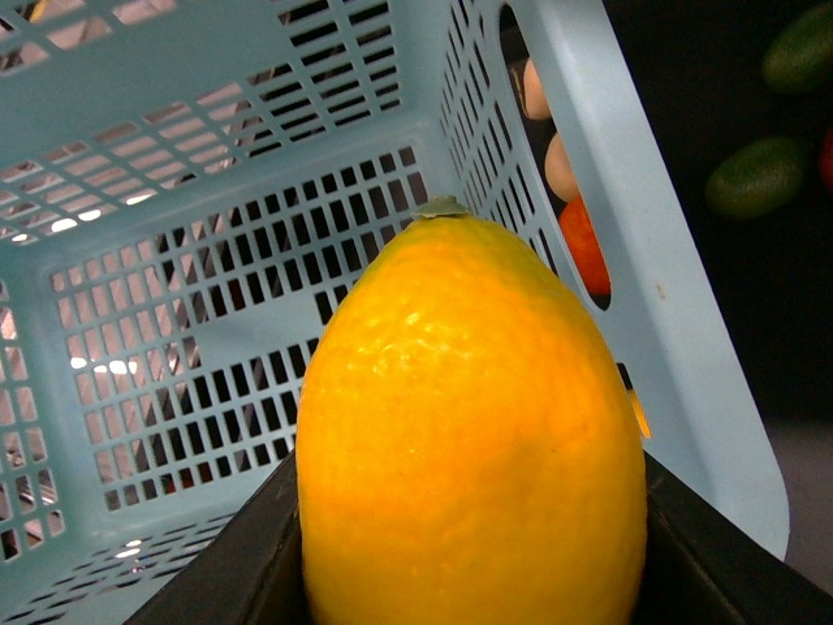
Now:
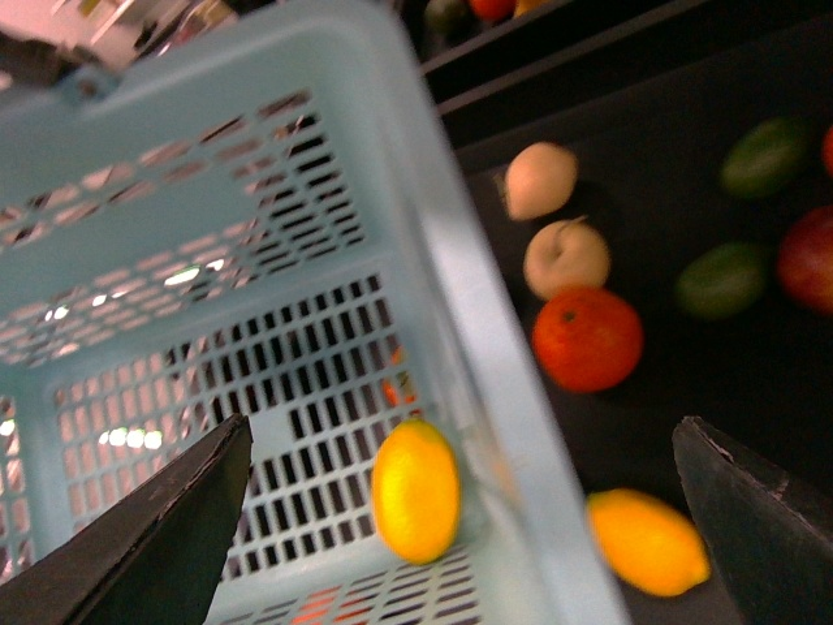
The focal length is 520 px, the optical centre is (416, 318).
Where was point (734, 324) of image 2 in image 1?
[764, 225]
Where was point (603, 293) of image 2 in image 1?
hidden
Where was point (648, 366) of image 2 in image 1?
hidden
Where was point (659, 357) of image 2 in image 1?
hidden
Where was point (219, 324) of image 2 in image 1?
[232, 202]
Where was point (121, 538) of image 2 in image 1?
on the gripper
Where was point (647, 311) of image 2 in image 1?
hidden
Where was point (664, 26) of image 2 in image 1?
out of view
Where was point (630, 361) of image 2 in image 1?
hidden
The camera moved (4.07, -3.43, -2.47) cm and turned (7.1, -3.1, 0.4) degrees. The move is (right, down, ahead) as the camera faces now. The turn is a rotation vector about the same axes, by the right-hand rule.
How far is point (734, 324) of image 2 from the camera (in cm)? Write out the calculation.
Same point in image 1: (764, 225)
Lens distortion: small
Corrected for the turn = (764, 225) rotated by (-7.1, 3.1, -0.4) degrees = (800, 286)
Shift in x = 800 - 734 = 66 px
Pixels from centre = 800 - 416 = 384 px
Depth = (focal length * move right - pixels from centre * move ahead) / shift = (520 * 4.07 - 384 * (-2.47)) / 66 = (2116.4 - (-948.48)) / 66 = 3064.88 / 66 = 46.4 cm
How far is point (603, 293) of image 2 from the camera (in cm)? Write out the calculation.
Same point in image 1: hidden, so can't triangulate
Depth: about 48.3 cm
